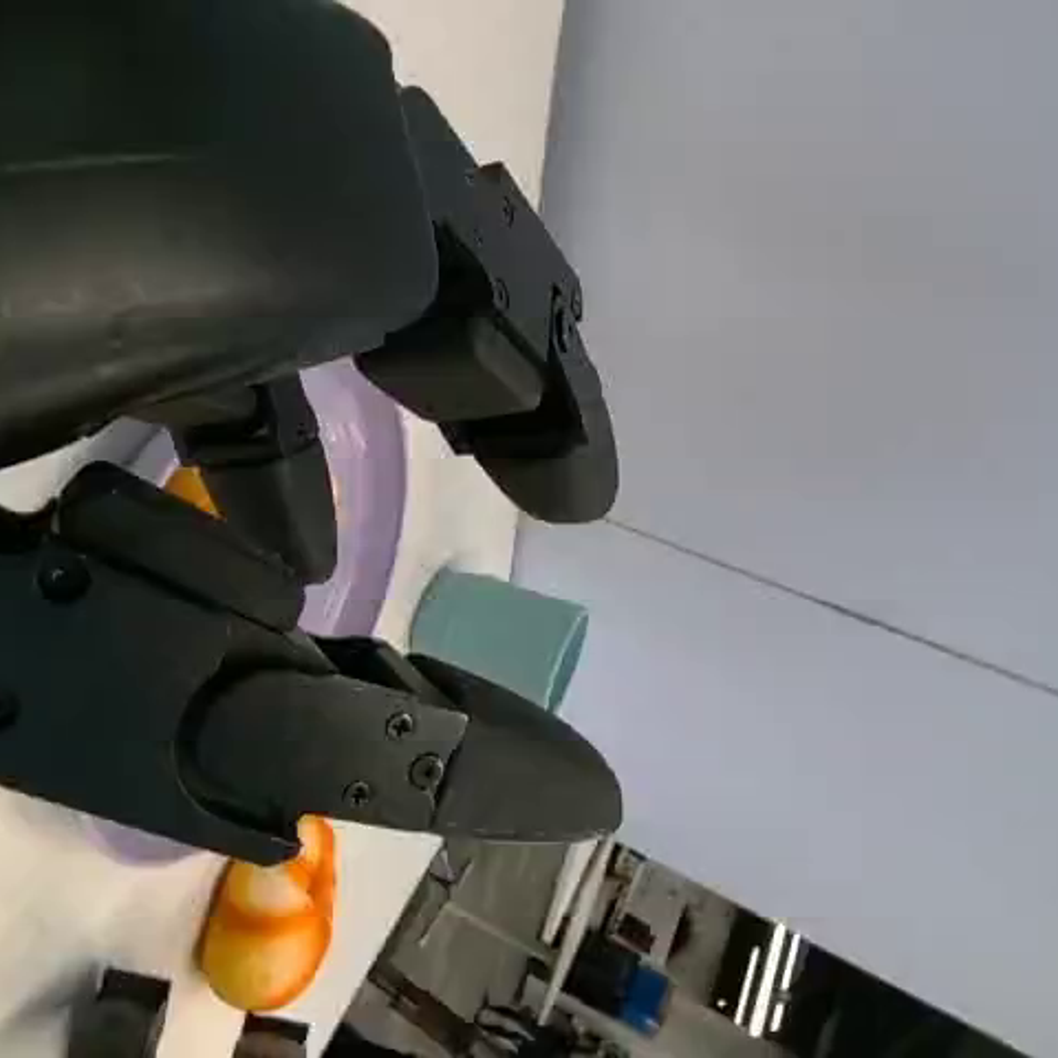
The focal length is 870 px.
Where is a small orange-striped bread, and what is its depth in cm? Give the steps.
Location: (265, 942)
Edge pixels: (216, 892), (329, 929)
Size in pixels = sqrt((329 - 216)^2 + (929 - 892)^2) = 119 px
Real size: about 6.2 cm
Depth = focal length * real size / size in pixels = 870 * 6.2 / 119 = 45.3 cm
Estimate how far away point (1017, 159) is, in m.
0.398
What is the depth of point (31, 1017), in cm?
32.4
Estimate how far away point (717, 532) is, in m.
0.599
